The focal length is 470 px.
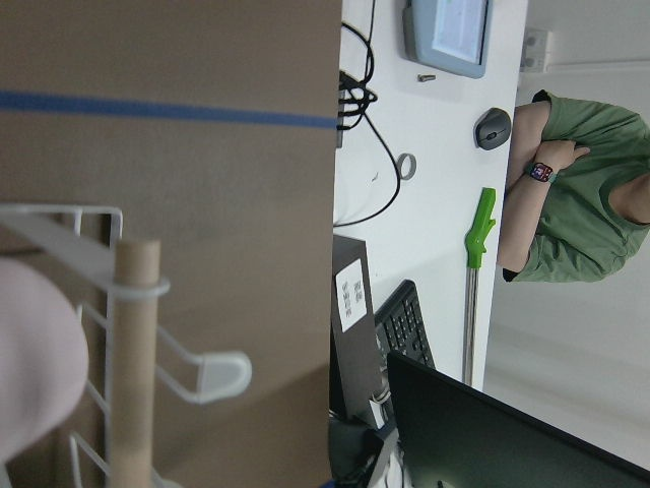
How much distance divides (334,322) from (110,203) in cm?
32.4

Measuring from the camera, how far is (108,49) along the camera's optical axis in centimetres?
29.1

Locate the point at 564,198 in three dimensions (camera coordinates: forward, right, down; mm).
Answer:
(1160, 588, -108)

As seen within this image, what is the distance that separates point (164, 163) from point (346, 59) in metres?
0.335

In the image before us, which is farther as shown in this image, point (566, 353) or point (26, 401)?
point (566, 353)

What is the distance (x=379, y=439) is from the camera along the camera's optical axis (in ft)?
2.312

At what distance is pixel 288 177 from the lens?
423mm

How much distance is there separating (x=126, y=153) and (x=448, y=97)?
62.6 centimetres

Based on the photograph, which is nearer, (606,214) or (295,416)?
(295,416)

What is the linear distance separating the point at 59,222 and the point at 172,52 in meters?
0.136

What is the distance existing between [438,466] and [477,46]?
64.2 centimetres

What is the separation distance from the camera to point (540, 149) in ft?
3.717

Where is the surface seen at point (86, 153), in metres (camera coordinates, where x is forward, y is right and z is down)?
(0.293, -0.149, -0.056)

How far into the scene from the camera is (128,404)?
6.02 inches

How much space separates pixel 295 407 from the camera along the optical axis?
0.485 m

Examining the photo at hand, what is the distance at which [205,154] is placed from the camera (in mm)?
356

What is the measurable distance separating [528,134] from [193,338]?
101.7 cm

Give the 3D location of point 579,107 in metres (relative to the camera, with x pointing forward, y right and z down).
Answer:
(1.128, 0.609, -0.325)

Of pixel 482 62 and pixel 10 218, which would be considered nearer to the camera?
pixel 10 218

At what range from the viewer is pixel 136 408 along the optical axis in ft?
0.505

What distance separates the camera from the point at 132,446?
0.156 meters

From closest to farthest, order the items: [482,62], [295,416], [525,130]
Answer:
1. [295,416]
2. [482,62]
3. [525,130]

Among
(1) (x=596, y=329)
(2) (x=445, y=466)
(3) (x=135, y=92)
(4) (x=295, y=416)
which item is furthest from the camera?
(1) (x=596, y=329)
